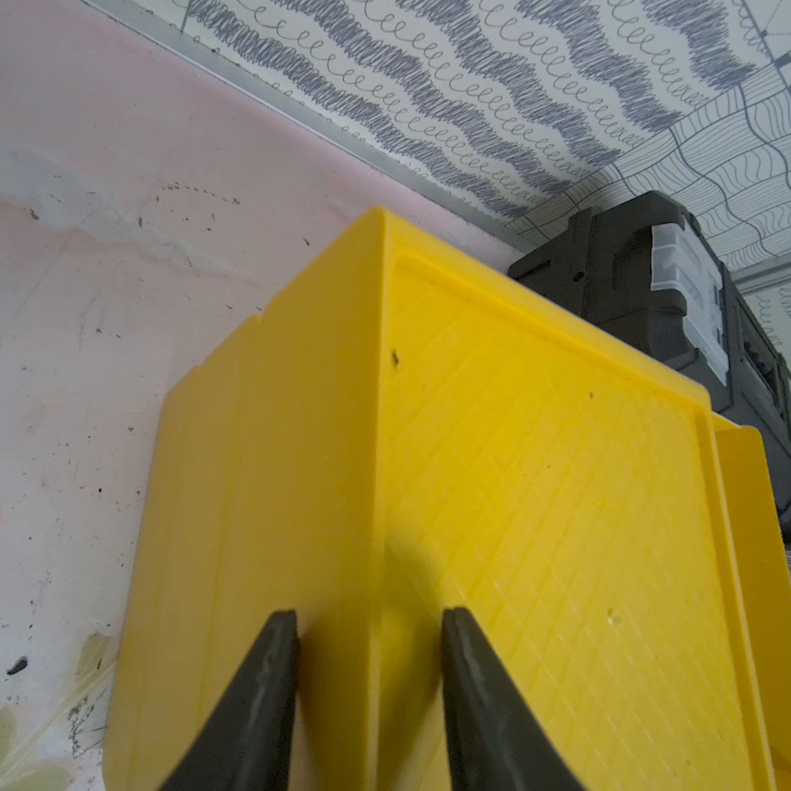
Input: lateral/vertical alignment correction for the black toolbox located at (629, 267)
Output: 0.225 m to the right, 0.001 m up
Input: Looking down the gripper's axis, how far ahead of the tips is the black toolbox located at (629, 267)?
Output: 0.322 m
